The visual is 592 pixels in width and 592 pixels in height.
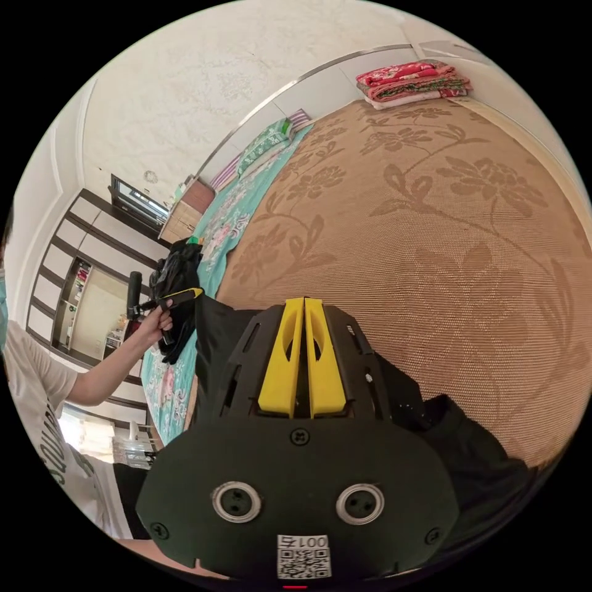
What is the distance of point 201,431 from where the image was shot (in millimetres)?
43

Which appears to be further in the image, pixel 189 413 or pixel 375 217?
pixel 189 413

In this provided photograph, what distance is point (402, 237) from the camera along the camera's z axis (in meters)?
0.187

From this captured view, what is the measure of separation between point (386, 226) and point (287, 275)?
0.178 m

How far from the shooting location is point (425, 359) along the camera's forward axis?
0.426 feet

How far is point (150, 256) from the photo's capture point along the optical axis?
2.367 metres

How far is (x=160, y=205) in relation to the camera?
1.748 meters

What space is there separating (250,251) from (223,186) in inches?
57.86

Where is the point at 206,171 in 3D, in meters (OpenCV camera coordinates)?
(-0.878, -1.247, 1.246)

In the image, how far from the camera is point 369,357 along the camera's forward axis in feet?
0.247

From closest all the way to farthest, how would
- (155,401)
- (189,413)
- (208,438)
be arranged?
1. (208,438)
2. (189,413)
3. (155,401)

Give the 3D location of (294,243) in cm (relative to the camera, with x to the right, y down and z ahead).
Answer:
(-0.6, -11.4, 32.6)

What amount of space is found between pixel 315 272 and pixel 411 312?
14.9 cm

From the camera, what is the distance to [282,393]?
0.207ft

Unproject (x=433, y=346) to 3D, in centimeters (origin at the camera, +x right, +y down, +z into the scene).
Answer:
(12.7, 4.1, 12.9)

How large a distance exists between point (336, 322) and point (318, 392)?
0.043 metres

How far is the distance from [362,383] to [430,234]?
0.673 ft

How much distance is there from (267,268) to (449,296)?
0.310 meters

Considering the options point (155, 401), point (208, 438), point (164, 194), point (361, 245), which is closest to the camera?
point (208, 438)

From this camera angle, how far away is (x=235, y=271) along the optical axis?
44.0 cm

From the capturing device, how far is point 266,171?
0.718m

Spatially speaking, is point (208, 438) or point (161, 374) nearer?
point (208, 438)

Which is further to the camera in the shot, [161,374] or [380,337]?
[161,374]
